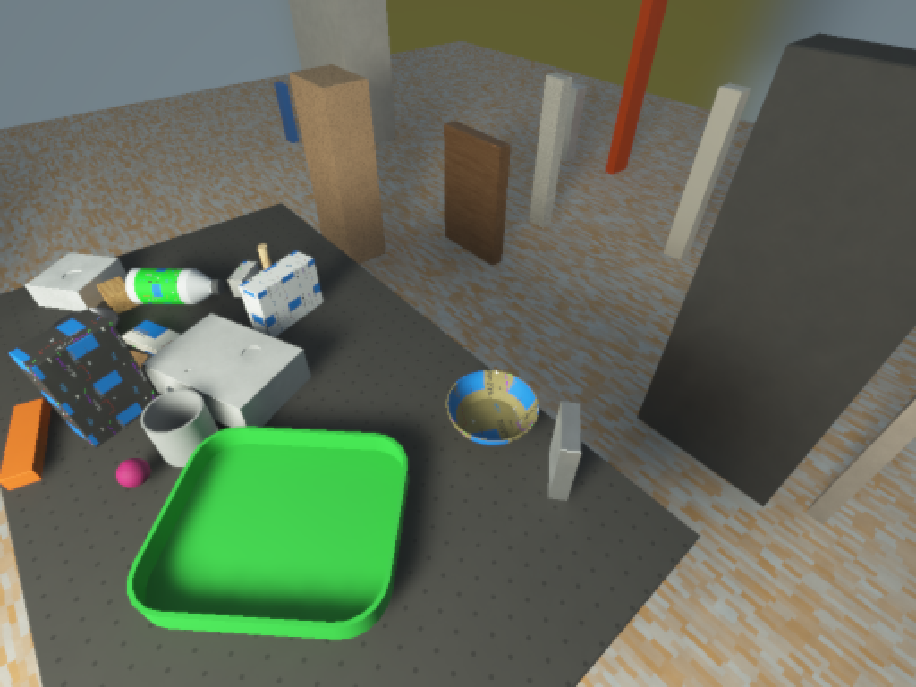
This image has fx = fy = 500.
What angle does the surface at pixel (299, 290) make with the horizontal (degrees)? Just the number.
90
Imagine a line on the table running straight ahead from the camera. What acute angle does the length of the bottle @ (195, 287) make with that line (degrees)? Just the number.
90
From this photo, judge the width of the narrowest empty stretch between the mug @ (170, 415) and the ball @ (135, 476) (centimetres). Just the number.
1.9
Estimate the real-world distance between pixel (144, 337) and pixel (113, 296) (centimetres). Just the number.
13.1
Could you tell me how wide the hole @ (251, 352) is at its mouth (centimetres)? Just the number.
3.1
